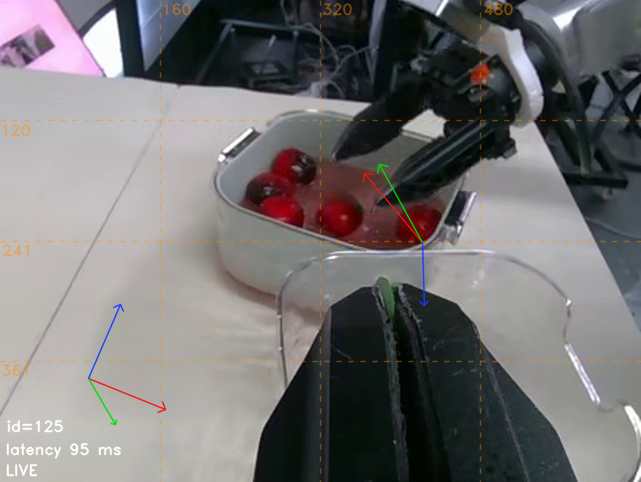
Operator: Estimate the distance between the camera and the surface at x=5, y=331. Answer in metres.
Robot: Approximately 0.350 m.
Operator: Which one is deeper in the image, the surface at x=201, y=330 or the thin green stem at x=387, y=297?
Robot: The surface at x=201, y=330 is further.
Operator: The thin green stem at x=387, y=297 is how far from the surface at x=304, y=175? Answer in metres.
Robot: 0.338 m or so.
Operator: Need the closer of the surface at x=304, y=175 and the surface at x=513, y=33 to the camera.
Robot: The closer one is the surface at x=513, y=33.
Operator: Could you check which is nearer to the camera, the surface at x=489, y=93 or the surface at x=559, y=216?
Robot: The surface at x=489, y=93 is the nearer one.
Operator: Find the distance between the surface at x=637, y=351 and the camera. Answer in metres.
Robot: Maybe 0.372 m.
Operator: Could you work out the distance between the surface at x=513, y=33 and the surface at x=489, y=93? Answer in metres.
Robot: 0.033 m or so.
